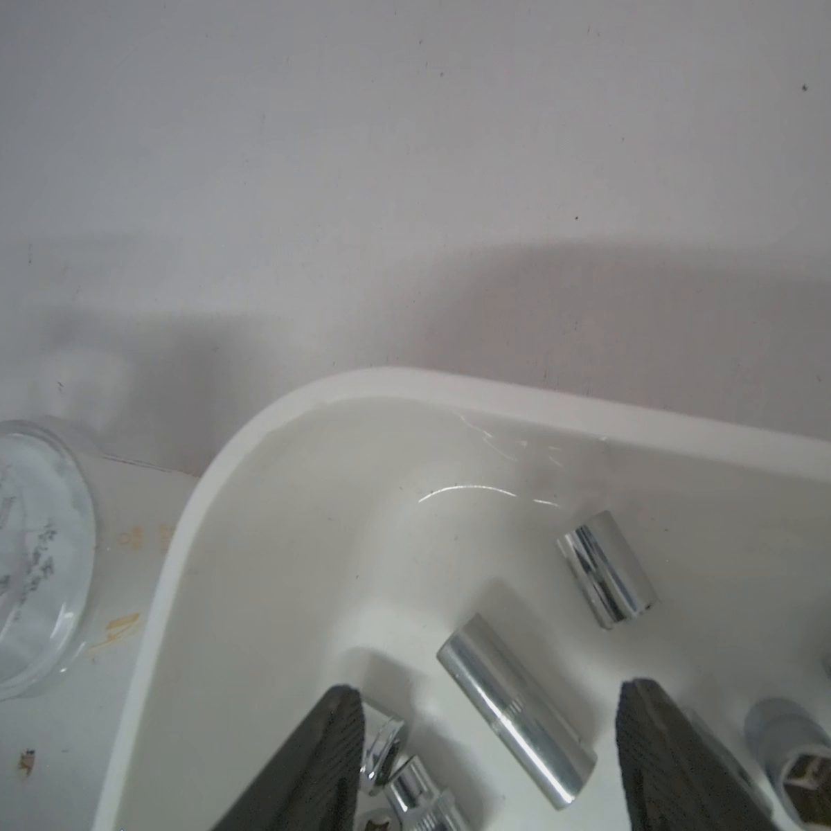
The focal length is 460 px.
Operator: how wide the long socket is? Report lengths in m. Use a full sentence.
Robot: The long socket is approximately 0.016 m in width.
